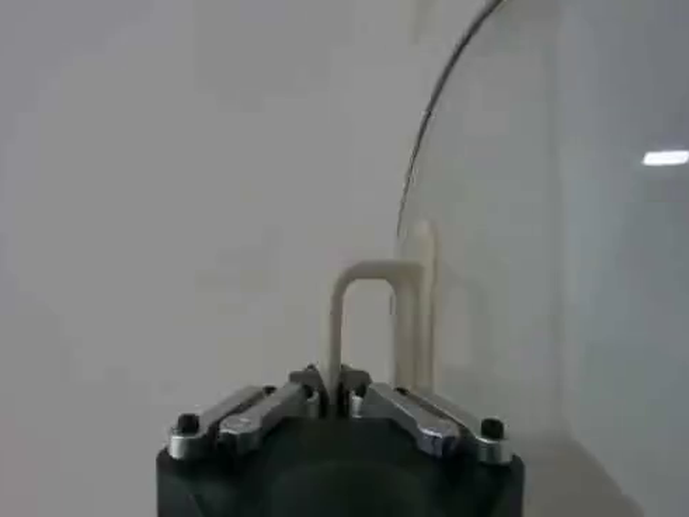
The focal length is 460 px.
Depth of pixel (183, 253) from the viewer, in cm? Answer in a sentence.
Pixel (183, 253) sits about 58.3cm away.
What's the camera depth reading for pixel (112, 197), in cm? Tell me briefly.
Maybe 57.7cm.
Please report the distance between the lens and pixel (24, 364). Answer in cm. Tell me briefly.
About 60.9cm from the camera.
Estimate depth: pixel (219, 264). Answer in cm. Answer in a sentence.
Pixel (219, 264) sits about 58.2cm away.
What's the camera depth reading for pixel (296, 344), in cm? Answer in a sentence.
Pixel (296, 344) sits about 58.7cm away.
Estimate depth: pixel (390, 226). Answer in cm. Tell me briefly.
Close to 56.4cm.
